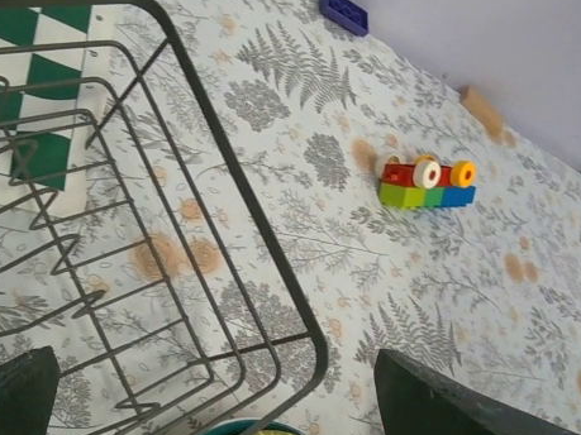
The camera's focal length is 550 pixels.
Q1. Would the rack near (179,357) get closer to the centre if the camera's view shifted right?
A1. no

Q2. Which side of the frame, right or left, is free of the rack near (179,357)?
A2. right

